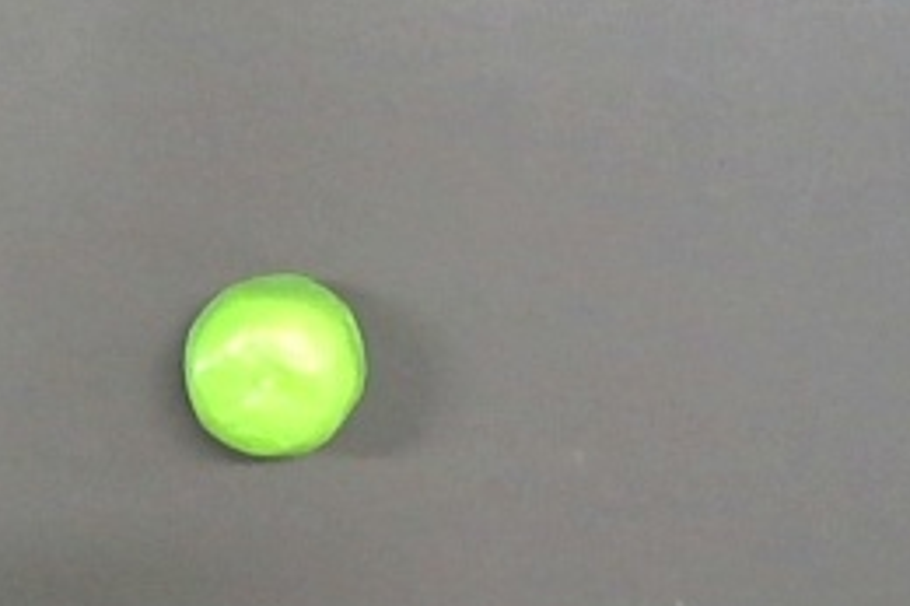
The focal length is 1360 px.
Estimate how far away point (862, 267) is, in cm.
60.9
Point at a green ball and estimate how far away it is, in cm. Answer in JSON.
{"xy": [274, 352], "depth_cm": 54.6}
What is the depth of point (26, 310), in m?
0.615
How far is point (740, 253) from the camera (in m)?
0.609
